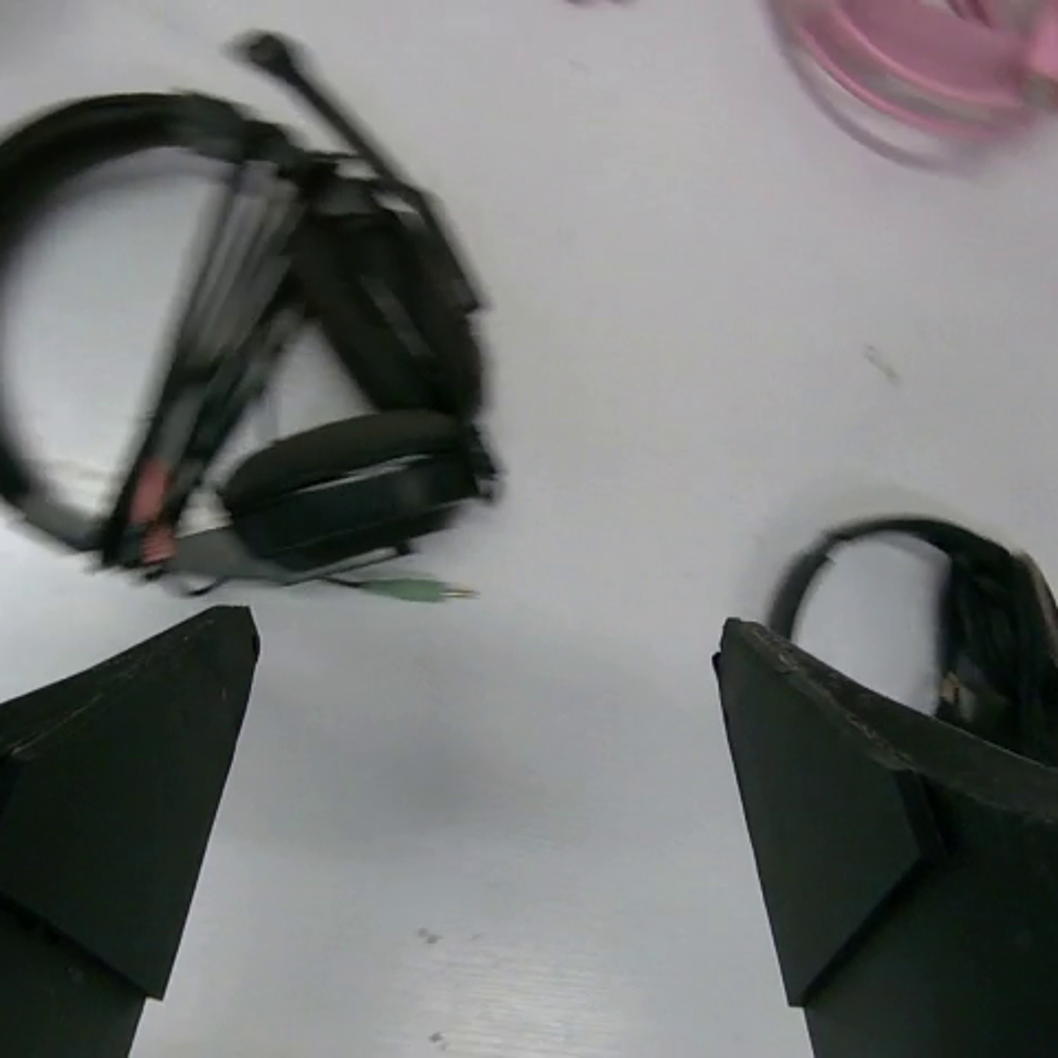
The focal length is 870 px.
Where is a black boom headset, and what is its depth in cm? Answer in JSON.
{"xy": [327, 241], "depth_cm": 27.9}
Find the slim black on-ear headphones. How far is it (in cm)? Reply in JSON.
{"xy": [1012, 684], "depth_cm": 39.7}
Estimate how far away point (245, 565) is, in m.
0.285
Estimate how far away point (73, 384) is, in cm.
30.7
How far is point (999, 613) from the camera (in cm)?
40.0
